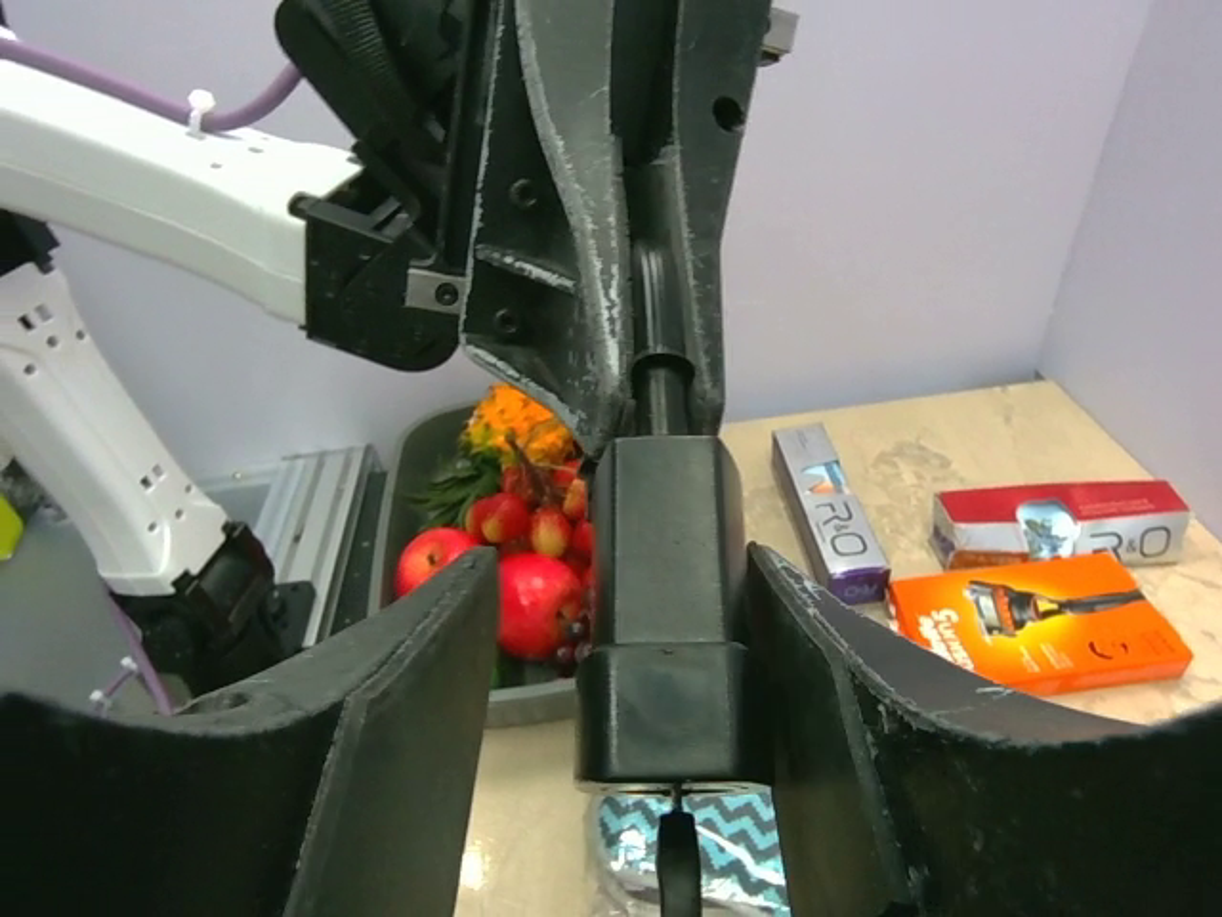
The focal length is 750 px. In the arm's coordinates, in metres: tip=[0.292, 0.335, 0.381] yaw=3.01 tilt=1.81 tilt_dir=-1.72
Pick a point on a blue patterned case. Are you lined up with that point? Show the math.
Blue patterned case: pixel (736, 826)
Going straight down, the gripper lands at: (619, 560)
Error right in the picture ≈ 0.039 m
Error up in the picture ≈ 0.102 m, after correcting for the viewing angle (in raw pixels, the point is below the landing spot)
Picture right, in the arm's axes = (cos(yaw), sin(yaw)) = (cos(3.01), sin(3.01)) = (-0.991, 0.131)
Picture up, in the arm's axes = (-sin(yaw), cos(yaw)) = (-0.131, -0.991)
Move = error right · picture right + error up · picture up = 0.039 · (-0.991, 0.131) + 0.102 · (-0.131, -0.991) = (-0.052, -0.096) m
New position = tip + move = (0.292, 0.335) + (-0.052, -0.096) = (0.240, 0.239) m
Length of the move = √((-0.052)² + (-0.096)²) = 0.109 m
Lined up (within 0.02 m)? 0.109 ≥ 0.02, so no
